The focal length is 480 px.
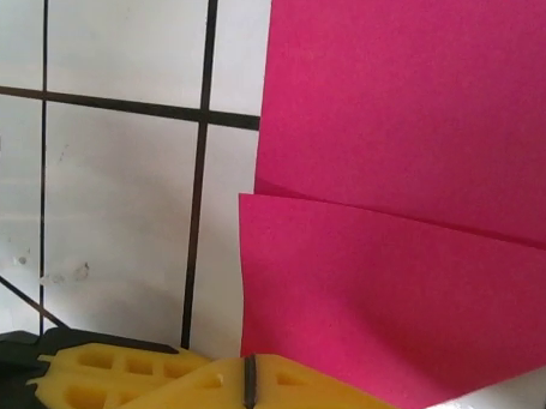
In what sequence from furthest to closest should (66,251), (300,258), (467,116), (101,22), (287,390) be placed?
(66,251) → (101,22) → (300,258) → (467,116) → (287,390)

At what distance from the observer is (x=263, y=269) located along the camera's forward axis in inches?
5.11

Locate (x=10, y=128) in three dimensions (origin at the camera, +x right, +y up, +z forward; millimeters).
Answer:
(-128, 37, 222)

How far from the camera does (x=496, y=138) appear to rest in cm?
9.3

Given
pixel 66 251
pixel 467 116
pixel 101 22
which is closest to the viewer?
pixel 467 116

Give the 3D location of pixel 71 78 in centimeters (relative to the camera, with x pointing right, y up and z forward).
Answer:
(-8.0, 5.0, 18.4)

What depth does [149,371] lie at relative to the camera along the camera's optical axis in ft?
0.43

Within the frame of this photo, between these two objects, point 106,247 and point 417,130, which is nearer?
point 417,130

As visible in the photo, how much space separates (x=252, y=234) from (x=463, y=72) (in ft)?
0.21

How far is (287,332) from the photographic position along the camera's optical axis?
12.7cm

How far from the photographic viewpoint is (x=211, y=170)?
14.0 centimetres

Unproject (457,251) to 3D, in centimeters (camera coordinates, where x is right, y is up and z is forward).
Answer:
(3.7, -0.9, 9.8)

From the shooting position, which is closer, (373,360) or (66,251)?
(373,360)

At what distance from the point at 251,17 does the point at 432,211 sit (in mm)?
69

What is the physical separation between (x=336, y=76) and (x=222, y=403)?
0.249 feet

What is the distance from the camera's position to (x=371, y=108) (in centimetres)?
10.7

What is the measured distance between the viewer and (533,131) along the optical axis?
0.09 meters

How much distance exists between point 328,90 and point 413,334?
5.9 centimetres

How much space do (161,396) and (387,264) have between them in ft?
0.19

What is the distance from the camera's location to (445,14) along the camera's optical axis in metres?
0.10

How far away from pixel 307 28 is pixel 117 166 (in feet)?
0.29

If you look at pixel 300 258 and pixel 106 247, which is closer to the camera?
pixel 300 258

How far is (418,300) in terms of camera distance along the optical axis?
104 mm
